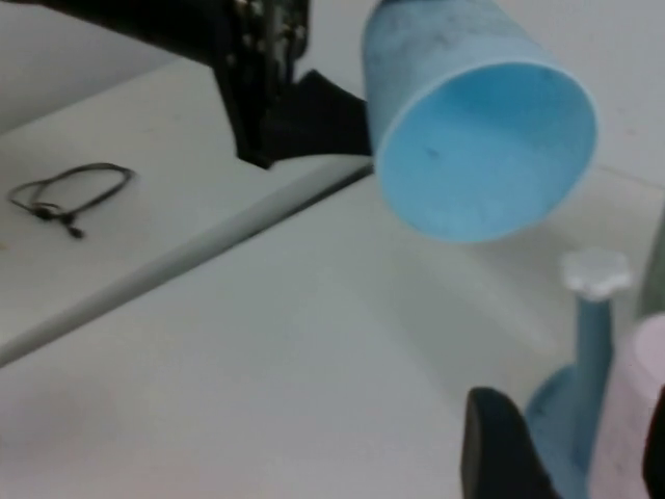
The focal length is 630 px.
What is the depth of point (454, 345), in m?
0.474
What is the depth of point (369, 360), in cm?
47.6
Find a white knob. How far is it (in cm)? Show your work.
Pixel: (593, 272)
Opposite edges: (563, 279), (630, 270)
Size in pixels = √((630 − 563)² + (279 − 270)²) = 68 px
Physical size ≈ 3.4 cm
Distance from the camera = focal length × physical size / size in pixels = 630 × 3.4 / 68 = 31.5 cm
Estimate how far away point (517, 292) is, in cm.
51.3
